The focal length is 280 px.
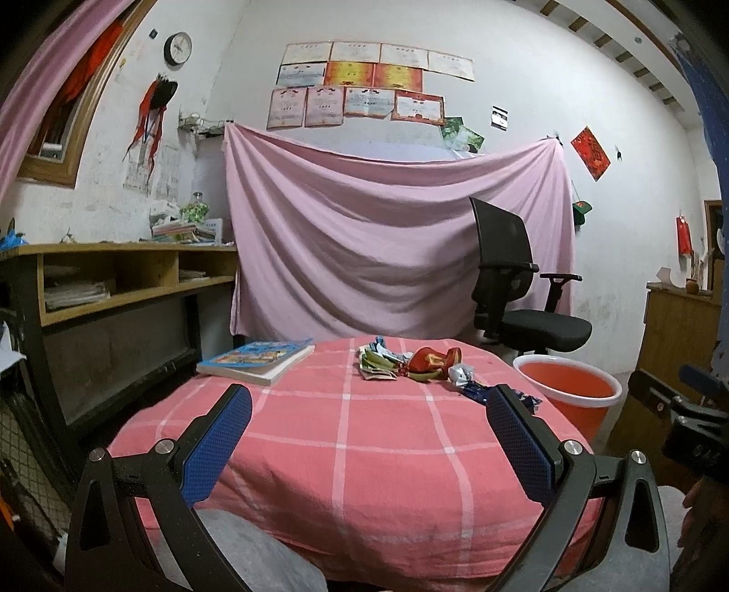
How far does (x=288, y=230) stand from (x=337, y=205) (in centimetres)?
25.9

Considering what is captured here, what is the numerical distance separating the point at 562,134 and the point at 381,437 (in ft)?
6.643

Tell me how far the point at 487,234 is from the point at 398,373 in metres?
0.873

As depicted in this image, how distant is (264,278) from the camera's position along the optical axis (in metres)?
1.215

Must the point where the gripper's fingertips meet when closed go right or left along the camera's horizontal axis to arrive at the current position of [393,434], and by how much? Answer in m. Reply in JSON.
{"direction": "right", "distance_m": 0.030}

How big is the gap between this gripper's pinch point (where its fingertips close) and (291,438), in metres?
0.173

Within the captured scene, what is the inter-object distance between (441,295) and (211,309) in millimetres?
1204

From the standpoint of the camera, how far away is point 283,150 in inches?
45.39

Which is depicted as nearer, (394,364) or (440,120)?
(394,364)

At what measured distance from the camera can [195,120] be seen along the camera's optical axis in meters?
0.966

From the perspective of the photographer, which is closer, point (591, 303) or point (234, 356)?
point (234, 356)

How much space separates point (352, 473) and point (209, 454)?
179 mm

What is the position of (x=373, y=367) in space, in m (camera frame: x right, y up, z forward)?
(0.012, -0.092, 0.420)

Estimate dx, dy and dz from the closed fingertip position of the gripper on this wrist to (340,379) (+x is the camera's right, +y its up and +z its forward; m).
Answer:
(-0.036, -0.070, 0.265)

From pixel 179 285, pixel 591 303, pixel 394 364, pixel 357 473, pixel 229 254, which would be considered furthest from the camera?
pixel 591 303

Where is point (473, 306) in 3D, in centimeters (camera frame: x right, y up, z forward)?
(53.7, 0.6, 131.9)

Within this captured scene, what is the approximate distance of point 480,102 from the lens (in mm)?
1194

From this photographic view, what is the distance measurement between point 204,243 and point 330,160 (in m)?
0.682

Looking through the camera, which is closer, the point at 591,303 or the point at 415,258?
the point at 415,258

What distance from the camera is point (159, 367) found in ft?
3.413

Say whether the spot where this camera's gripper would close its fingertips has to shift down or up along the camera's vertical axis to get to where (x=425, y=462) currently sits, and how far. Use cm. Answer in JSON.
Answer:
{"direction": "down", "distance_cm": 11.0}

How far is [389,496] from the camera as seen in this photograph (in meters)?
0.193

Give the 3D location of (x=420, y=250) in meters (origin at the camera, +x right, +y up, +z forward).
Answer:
(0.256, 0.265, 1.274)

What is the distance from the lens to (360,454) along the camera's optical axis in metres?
0.238

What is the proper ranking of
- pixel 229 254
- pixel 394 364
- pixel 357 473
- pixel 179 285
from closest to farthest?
1. pixel 357 473
2. pixel 394 364
3. pixel 179 285
4. pixel 229 254

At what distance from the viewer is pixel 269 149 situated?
1.146 meters

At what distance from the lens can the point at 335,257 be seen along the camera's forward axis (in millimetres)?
1248
